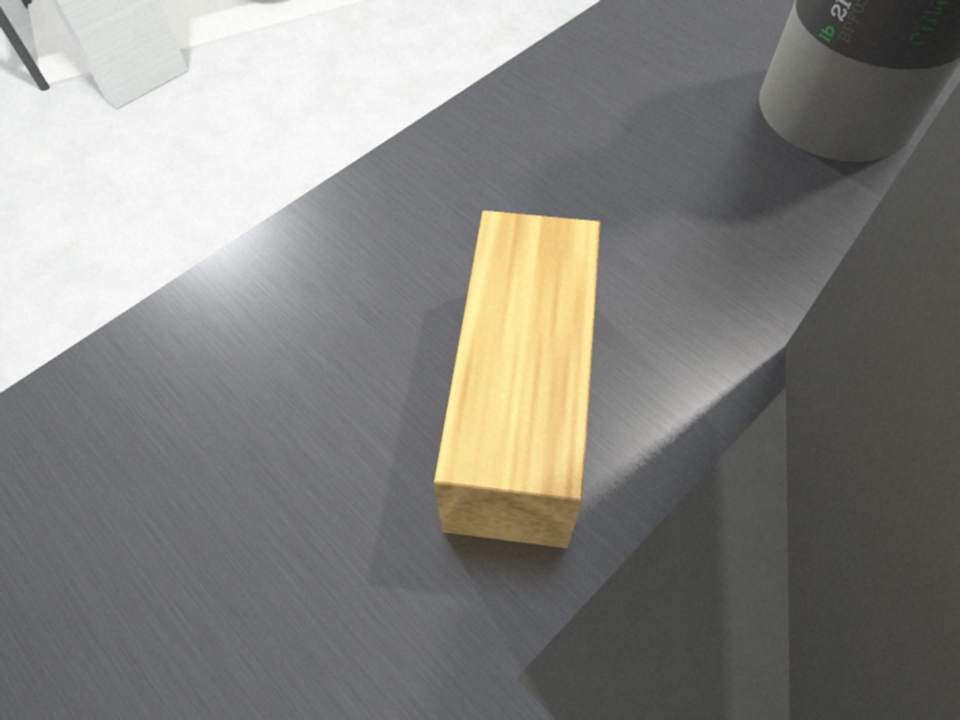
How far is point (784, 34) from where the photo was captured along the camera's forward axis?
263 millimetres

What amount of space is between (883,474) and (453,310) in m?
0.134

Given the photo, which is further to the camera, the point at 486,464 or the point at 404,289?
the point at 404,289

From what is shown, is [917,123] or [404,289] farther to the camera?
[917,123]

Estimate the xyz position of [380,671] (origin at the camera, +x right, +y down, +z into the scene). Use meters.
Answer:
(-0.025, 0.078, 0.179)

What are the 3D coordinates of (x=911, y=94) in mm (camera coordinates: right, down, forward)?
(147, -90, 244)

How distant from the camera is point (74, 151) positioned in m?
1.189

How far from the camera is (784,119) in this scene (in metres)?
0.272

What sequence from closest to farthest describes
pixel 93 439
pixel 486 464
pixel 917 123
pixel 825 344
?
pixel 486 464 → pixel 825 344 → pixel 93 439 → pixel 917 123

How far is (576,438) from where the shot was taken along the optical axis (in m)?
0.171

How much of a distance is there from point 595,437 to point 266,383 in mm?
102

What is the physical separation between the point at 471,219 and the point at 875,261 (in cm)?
13.3

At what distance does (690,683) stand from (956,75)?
0.889 ft

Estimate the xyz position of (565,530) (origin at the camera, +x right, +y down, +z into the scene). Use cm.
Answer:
(2.2, 4.3, 18.2)

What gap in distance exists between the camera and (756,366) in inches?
8.80

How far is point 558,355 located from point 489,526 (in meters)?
0.048

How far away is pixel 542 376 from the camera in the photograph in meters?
0.180

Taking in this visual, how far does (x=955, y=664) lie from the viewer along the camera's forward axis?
0.111 metres

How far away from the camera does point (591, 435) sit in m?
0.212

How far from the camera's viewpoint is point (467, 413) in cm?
17.4

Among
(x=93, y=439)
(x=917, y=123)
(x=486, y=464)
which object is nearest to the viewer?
(x=486, y=464)

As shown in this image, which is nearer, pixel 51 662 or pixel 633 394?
pixel 51 662

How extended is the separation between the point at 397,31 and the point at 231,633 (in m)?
1.356
